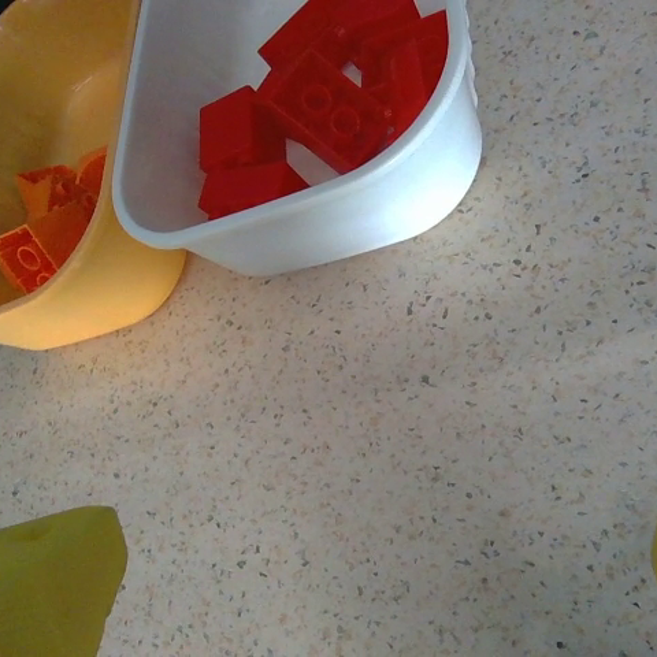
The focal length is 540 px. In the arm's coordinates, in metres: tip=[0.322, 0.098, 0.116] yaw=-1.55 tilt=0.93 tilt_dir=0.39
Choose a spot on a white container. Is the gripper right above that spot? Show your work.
White container: pixel (195, 51)
Spot straight below the gripper: (518, 540)
Gap right in the picture ~ -0.143 m
Gap up in the picture ~ 0.254 m
Picture right, in the arm's axes = (cos(yaw), sin(yaw)) = (cos(-1.55), sin(-1.55)) = (0.021, -1.000)
Picture up, in the arm's axes = (-sin(yaw), cos(yaw)) = (1.000, 0.021)
Move = gap right * picture right + gap up * picture up = -0.143 * (0.021, -1.000) + 0.254 * (1.000, 0.021) = (0.251, 0.148) m
New position = tip + move = (0.322, 0.098) + (0.251, 0.148) = (0.573, 0.246) m
Distance to move = sqrt(0.251**2 + 0.148**2) = 0.291 m
Lined up (within 0.02 m)? 0.291 >= 0.02, so no
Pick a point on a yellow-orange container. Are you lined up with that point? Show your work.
Yellow-orange container: pixel (40, 99)
Spot straight below the gripper: (518, 540)
Gap right in the picture ~ -0.305 m
Gap up in the picture ~ 0.299 m
Picture right, in the arm's axes = (cos(yaw), sin(yaw)) = (cos(-1.55), sin(-1.55)) = (0.021, -1.000)
Picture up, in the arm's axes = (-sin(yaw), cos(yaw)) = (1.000, 0.021)
Move = gap right * picture right + gap up * picture up = -0.305 * (0.021, -1.000) + 0.299 * (1.000, 0.021) = (0.293, 0.311) m
New position = tip + move = (0.322, 0.098) + (0.293, 0.311) = (0.615, 0.409) m
Distance to move = sqrt(0.293**2 + 0.311**2) = 0.427 m
Lined up (within 0.02 m)? 0.427 >= 0.02, so no
